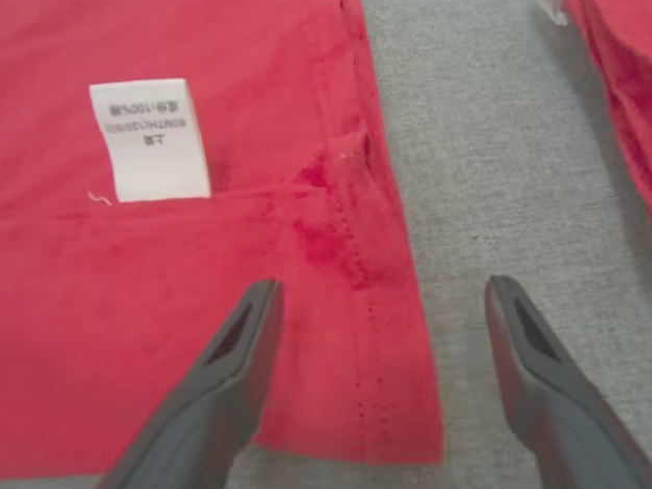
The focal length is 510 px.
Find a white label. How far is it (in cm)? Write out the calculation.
Location: (142, 108)
Endpoints: (109, 150), (199, 129)
Apparent size = sqrt((199 - 109)^2 + (150 - 129)^2) = 92 px
True size: about 2.6 cm
Distance from the camera = focal length * true size / apparent size = 510 * 2.6 / 92 = 14.4 cm
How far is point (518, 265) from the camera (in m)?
0.148
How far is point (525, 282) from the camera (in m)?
0.145
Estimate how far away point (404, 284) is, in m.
0.144
